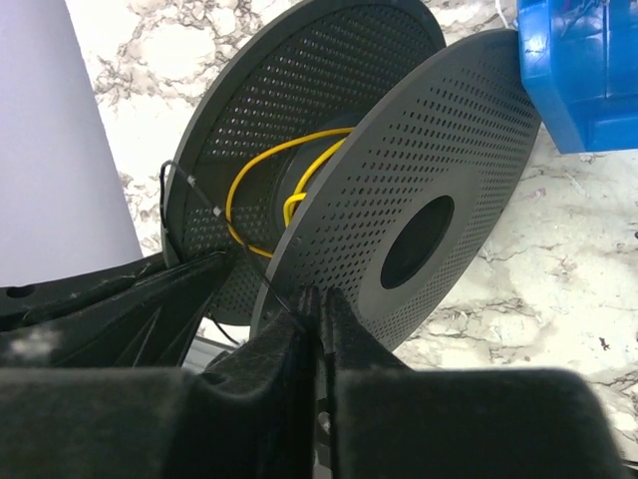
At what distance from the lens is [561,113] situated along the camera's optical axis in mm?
167

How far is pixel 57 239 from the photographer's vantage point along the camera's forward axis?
0.609 metres

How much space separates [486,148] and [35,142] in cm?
60.4

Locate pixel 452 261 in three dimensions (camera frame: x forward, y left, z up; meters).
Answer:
(0.233, -0.073, -0.012)

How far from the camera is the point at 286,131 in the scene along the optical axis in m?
0.190

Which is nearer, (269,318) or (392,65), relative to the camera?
(269,318)

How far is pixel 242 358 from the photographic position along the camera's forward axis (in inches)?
3.41

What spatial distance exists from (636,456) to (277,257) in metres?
0.303

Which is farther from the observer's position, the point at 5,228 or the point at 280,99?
the point at 5,228

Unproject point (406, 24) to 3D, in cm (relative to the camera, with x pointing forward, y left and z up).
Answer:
(20.1, -4.1, 10.1)

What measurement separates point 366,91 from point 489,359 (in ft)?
0.762

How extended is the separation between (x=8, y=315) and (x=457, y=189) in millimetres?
183

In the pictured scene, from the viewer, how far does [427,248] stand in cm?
21.0

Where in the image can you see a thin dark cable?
[203, 195]

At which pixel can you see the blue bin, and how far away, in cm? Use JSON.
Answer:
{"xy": [632, 80], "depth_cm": 21.5}

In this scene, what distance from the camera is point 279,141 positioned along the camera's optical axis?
19.1cm

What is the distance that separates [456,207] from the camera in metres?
0.201

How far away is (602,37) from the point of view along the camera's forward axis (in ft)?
0.710

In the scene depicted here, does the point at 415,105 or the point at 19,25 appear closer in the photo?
the point at 415,105
